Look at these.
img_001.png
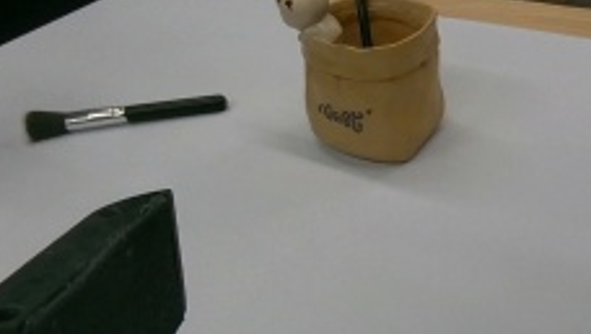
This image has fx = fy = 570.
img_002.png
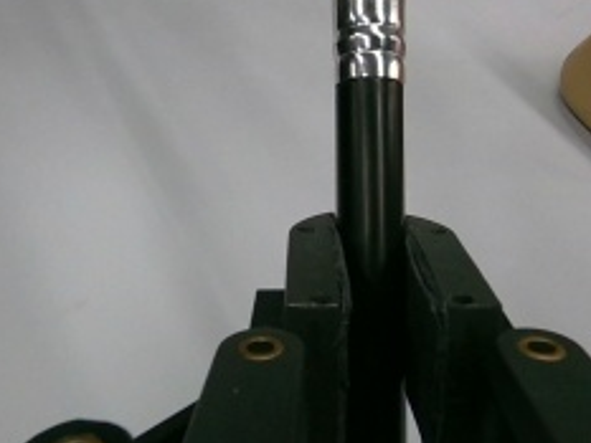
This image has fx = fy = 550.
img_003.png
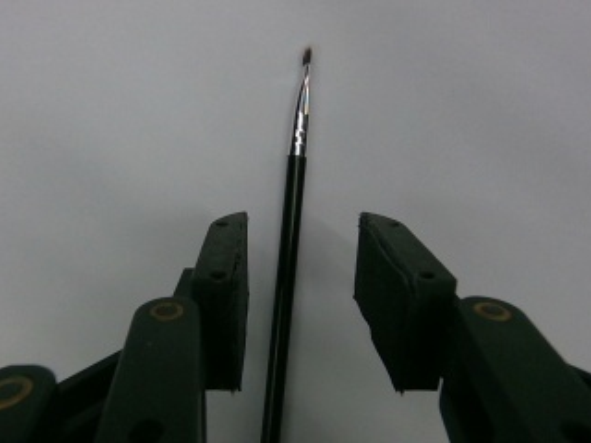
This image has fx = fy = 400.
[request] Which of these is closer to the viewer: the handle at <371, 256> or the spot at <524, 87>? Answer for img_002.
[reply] handle at <371, 256>
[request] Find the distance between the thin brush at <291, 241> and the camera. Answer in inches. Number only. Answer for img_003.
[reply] 5.1
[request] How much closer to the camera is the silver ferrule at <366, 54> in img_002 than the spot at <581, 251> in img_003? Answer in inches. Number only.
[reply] 2.6
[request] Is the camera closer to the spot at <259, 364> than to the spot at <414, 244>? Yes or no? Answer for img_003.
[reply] No
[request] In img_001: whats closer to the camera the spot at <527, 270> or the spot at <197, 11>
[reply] spot at <527, 270>
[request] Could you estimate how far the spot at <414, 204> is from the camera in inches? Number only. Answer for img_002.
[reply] 8.7
